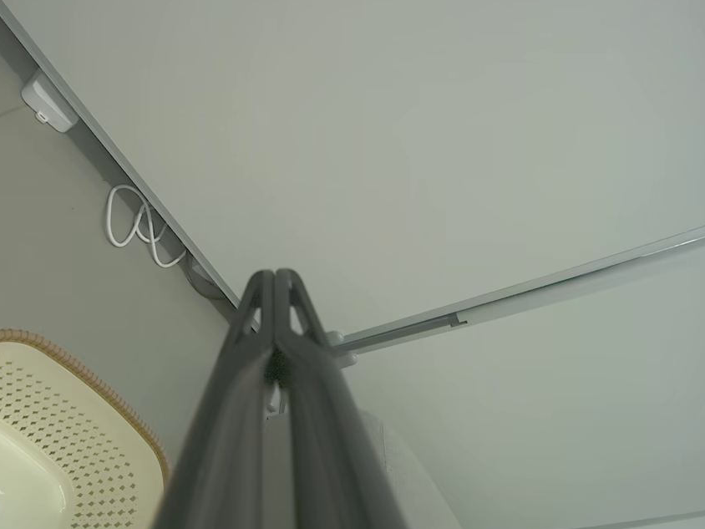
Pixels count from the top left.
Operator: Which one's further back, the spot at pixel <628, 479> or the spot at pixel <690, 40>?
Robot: The spot at pixel <628, 479>
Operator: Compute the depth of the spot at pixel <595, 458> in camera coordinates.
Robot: 1.250 meters
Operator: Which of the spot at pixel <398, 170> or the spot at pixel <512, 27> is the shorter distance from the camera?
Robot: The spot at pixel <512, 27>
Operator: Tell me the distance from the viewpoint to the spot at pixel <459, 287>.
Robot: 0.880 meters
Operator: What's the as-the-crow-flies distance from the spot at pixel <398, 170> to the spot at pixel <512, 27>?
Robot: 0.255 meters
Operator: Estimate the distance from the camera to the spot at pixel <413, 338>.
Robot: 0.968 meters
